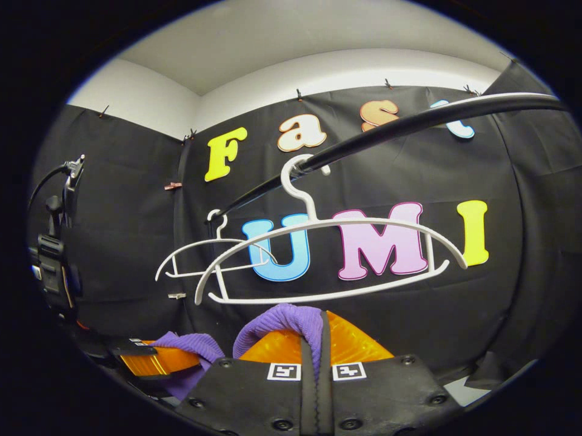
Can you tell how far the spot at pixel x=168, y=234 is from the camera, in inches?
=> 39.4 inches
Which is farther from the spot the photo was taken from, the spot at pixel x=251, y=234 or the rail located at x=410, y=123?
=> The spot at pixel x=251, y=234
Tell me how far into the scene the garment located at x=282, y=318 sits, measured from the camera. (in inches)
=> 4.4 inches
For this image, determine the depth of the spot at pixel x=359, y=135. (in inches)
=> 6.2 inches
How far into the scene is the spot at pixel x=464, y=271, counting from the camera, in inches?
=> 19.7 inches
